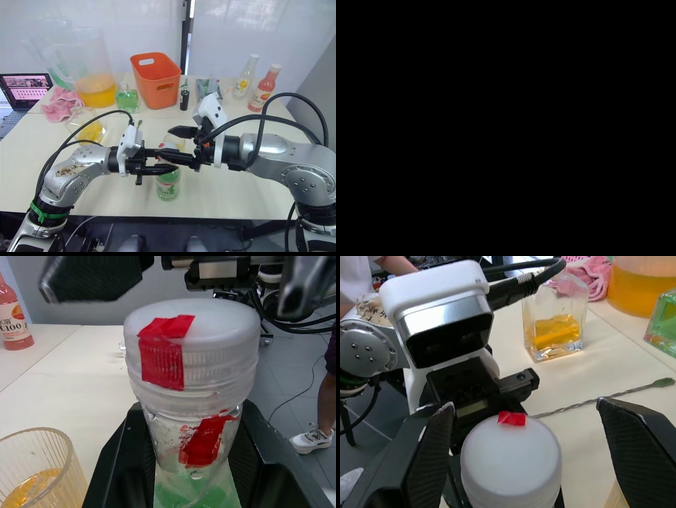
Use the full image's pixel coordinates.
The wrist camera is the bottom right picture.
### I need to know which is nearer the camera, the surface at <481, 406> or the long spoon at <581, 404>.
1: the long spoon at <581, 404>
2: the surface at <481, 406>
2

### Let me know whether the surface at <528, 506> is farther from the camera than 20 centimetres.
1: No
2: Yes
1

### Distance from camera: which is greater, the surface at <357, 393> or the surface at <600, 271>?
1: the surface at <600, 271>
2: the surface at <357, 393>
1

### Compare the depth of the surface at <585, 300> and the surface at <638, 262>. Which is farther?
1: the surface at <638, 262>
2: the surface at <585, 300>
1

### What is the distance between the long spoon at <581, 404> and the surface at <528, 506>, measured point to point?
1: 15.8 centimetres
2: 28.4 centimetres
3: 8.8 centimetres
2

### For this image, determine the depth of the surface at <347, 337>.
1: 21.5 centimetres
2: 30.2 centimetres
1

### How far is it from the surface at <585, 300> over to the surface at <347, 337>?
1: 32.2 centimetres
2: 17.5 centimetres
1

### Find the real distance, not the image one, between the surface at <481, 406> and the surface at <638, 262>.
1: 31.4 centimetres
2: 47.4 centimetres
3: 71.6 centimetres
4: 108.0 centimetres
2

